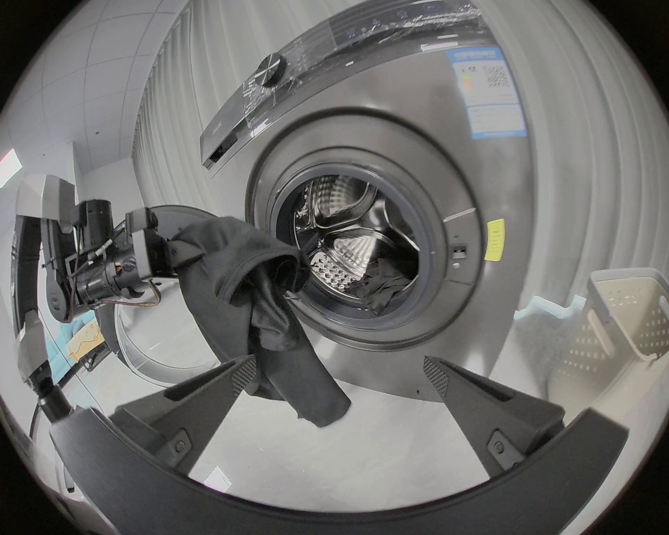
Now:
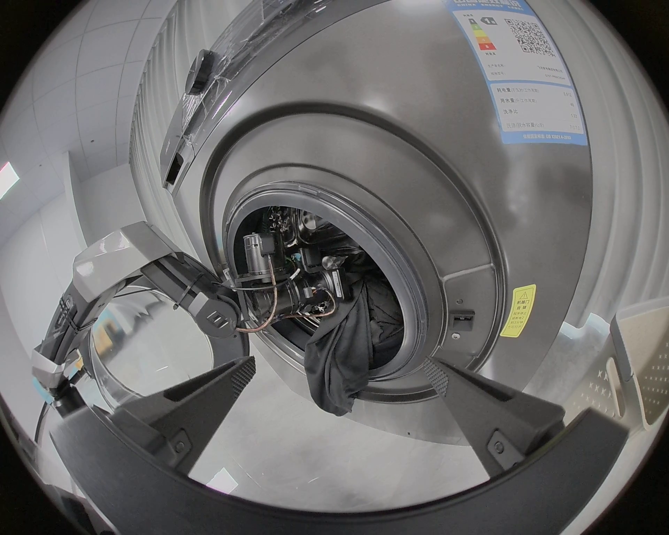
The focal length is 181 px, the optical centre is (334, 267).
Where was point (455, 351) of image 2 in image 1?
[457, 281]
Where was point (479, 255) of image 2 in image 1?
[464, 202]
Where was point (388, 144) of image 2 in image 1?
[410, 138]
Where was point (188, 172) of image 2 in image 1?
[241, 150]
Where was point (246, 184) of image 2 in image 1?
[300, 161]
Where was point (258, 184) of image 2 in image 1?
[311, 160]
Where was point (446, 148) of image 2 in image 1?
[442, 141]
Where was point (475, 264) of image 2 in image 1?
[464, 209]
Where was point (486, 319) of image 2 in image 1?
[475, 249]
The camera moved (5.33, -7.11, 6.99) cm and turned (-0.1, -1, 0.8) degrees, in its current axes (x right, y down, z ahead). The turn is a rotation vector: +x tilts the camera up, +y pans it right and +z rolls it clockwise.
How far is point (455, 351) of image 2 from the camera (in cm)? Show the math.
In image 1: (457, 281)
Lens distortion: too large to triangulate
Depth by eye ≈ 15.6 cm
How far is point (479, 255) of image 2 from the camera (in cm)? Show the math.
In image 1: (464, 202)
Lens distortion: too large to triangulate
Depth by eye ≈ 10.6 cm
